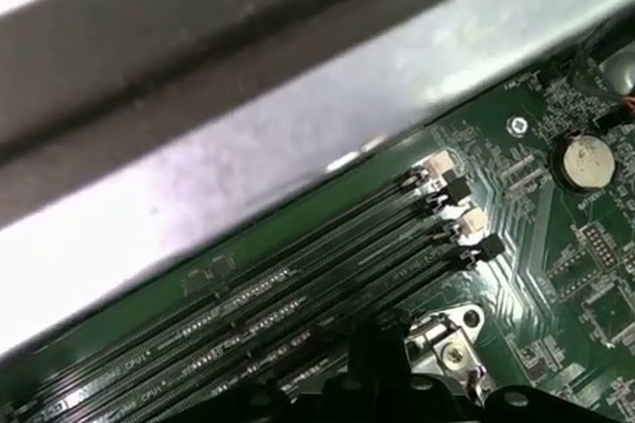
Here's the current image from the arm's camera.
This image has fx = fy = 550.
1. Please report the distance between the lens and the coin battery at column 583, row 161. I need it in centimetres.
approx. 19.7 cm
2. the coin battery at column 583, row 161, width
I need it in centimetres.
approx. 2.3 cm
